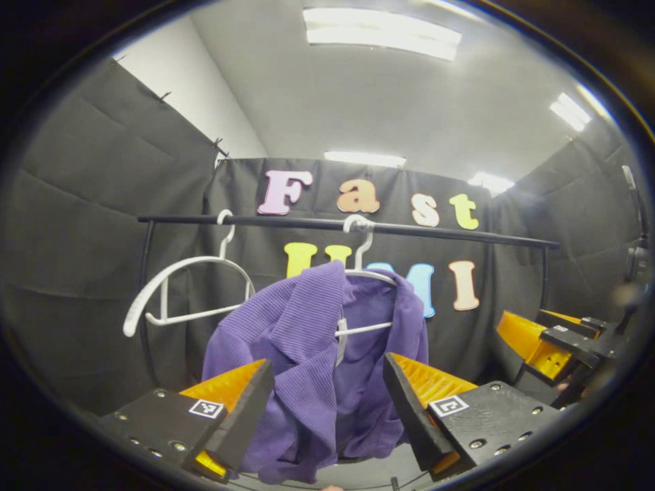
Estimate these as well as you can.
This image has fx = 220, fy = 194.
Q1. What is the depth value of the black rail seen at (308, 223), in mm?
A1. 353 millimeters.

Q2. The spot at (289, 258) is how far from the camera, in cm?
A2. 106.5 centimeters.

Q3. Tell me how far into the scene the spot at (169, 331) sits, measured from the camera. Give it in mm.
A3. 701 millimeters.

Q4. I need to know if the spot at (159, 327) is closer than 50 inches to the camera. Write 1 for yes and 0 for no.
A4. 1

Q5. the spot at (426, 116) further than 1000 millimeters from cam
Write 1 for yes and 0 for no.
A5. 1

